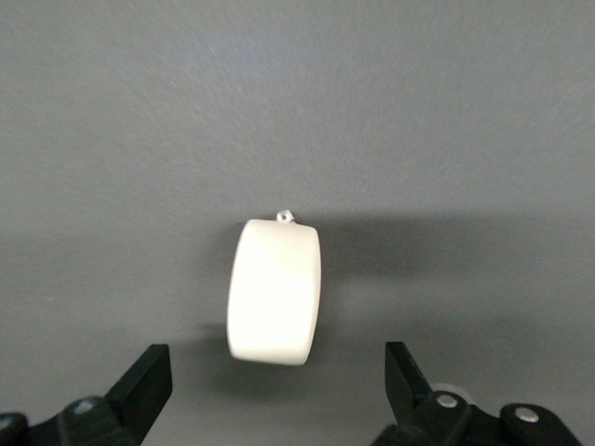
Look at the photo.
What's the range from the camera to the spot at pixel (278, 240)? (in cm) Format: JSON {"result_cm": 15.1}
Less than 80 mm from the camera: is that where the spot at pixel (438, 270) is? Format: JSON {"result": false}
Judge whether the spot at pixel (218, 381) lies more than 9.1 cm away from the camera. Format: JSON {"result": true}
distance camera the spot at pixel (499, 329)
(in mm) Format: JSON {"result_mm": 182}
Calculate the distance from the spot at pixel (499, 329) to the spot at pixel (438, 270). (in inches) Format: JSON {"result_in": 1.8}
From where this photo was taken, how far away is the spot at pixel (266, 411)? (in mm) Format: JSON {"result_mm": 192}
